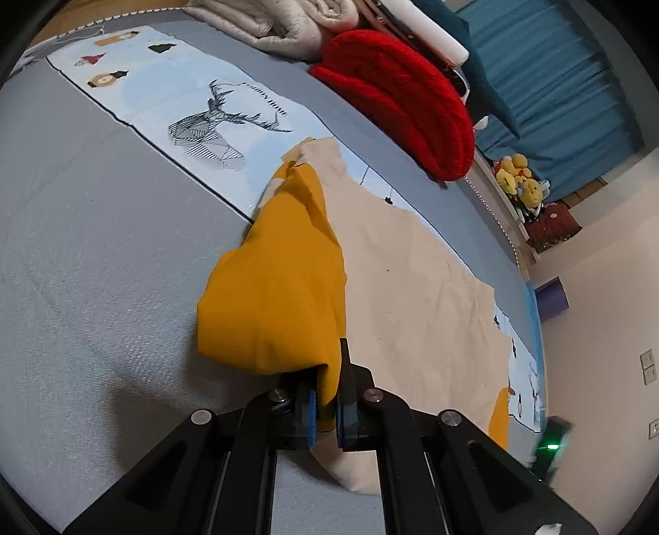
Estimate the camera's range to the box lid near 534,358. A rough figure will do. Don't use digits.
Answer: Not in view.
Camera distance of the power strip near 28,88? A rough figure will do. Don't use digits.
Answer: Power strip not found.
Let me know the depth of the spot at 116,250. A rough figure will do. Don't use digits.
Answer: Sixteen centimetres.
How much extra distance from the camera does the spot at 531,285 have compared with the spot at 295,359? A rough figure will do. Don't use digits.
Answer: Ninety-three centimetres.
